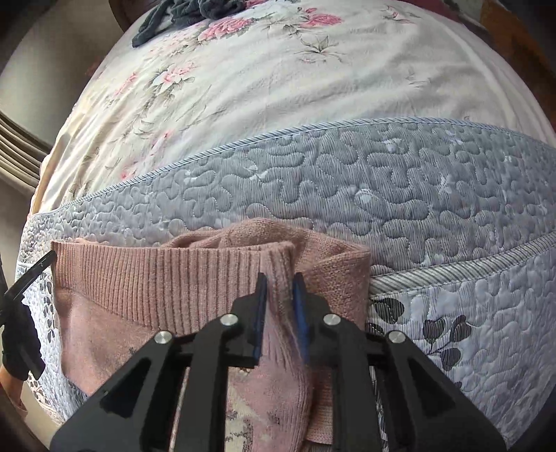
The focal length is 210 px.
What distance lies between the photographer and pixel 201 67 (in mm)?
310

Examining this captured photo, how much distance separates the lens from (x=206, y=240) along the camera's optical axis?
184mm

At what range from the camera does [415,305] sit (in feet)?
0.436

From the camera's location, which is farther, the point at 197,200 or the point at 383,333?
the point at 197,200

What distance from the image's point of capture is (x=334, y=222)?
6.87 inches

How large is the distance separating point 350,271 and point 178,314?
14.0 centimetres

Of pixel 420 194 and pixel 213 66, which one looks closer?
pixel 420 194

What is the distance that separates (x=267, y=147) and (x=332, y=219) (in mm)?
106

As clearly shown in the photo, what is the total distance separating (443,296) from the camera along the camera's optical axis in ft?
0.415

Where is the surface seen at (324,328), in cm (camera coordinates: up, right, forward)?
(-3.8, 1.8, 7.4)

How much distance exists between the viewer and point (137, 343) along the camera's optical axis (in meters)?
0.155

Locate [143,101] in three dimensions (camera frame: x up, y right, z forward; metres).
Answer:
(0.273, -0.291, 0.328)

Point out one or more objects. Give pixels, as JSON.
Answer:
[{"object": "dark glove", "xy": [19, 342]}]

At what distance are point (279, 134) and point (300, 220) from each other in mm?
102

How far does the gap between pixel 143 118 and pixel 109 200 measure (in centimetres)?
16.9

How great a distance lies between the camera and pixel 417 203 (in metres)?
0.155

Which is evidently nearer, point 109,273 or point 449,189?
point 449,189

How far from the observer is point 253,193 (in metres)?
0.204
